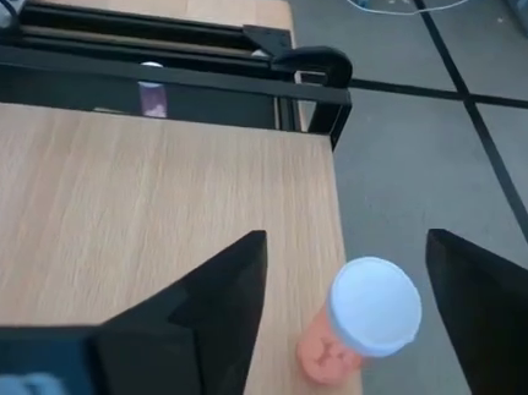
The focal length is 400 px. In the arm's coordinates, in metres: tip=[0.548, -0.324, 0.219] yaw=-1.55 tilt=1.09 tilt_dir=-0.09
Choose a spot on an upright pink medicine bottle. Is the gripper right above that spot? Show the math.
Upright pink medicine bottle: at (370, 310)
Spot straight below the gripper: (303, 320)
Error right in the picture ≈ 0.010 m
Error up in the picture ≈ -0.013 m (measured in the arm's xy plane; from this camera angle, the point appears above the landing spot)
Picture right, in the arm's axes = (cos(yaw), sin(yaw)) = (cos(-1.55), sin(-1.55)) = (0.021, -1.000)
Picture up, in the arm's axes = (-sin(yaw), cos(yaw)) = (1.000, 0.021)
Move = error right × picture right + error up × picture up = 0.010 × (0.021, -1.000) + (-0.013) × (1.000, 0.021) = (-0.013, -0.010) m
Target = tip + move = (0.548, -0.324) + (-0.013, -0.010) = (0.535, -0.334) m
Distance to move = √((-0.013)² + (-0.010)²) = 0.016 m
Lined up (within 0.02 m)? 0.016 < 0.02, so yes
